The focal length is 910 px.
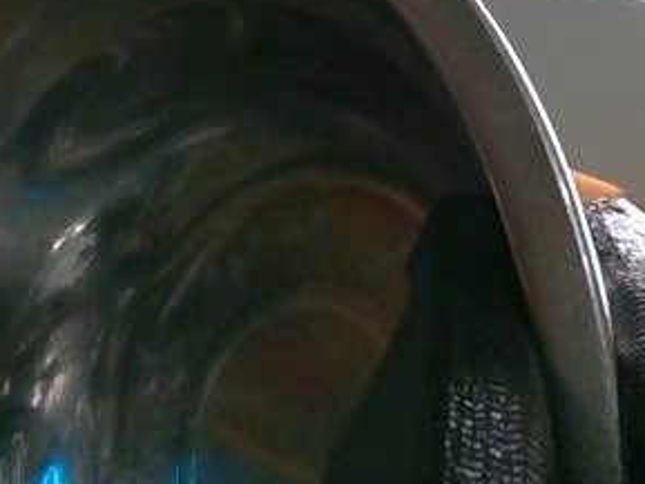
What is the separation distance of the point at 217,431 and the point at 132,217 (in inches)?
1.61

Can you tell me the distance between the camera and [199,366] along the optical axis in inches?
6.66

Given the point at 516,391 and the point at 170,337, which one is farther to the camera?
the point at 170,337

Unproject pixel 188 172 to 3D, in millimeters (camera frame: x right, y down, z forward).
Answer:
(-23, -13, 164)

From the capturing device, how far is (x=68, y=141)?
0.542ft

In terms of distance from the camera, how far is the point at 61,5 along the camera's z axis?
0.474 ft

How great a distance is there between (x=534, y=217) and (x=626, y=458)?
0.019 m

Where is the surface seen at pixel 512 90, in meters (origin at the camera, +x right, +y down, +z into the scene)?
(0.016, -0.013, 0.073)

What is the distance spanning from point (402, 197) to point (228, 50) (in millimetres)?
37

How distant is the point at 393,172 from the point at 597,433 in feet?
0.261

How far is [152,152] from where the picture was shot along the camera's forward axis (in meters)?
0.165

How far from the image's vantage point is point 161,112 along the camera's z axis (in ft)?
0.523

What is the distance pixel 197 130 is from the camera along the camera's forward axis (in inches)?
6.29

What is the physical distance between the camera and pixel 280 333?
0.525 feet

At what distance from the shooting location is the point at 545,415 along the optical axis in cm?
6.6

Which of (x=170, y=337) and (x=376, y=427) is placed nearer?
(x=376, y=427)

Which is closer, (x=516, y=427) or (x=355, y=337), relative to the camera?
(x=516, y=427)

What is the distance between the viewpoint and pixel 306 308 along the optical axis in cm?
15.7

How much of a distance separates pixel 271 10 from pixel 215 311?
58mm

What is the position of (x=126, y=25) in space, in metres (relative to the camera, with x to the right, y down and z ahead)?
(-0.031, -0.035, 0.147)
